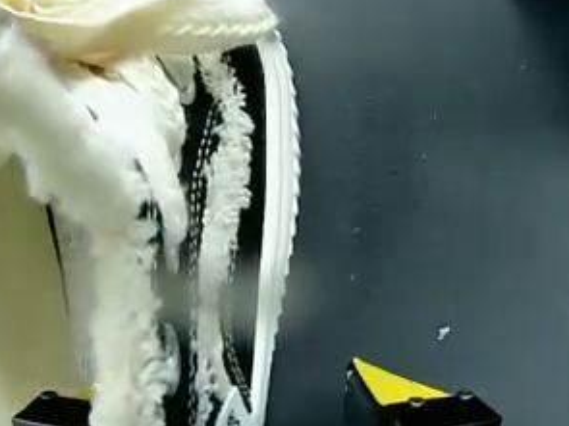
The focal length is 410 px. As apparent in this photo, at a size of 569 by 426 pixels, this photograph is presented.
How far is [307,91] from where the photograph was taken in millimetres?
142

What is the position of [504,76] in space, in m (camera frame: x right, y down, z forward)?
(0.091, -0.056, 0.143)

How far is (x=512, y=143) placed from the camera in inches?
5.53

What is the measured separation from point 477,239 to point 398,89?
0.204ft

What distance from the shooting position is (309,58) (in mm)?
143

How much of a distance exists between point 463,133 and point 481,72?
2.9 cm

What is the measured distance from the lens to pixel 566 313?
13.5 cm

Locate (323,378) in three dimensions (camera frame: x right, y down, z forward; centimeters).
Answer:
(1.4, 5.8, 13.4)

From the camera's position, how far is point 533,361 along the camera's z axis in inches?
5.26

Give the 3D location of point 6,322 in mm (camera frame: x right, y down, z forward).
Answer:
(-100, 39, 118)

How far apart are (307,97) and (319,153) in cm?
2.1

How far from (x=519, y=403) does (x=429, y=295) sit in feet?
0.216

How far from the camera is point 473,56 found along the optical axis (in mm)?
143

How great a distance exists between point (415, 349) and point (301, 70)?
0.109m

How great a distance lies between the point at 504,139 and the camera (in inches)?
5.54

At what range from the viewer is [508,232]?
5.43 inches

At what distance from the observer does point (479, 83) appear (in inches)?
5.61

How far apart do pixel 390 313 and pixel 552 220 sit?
7.8cm
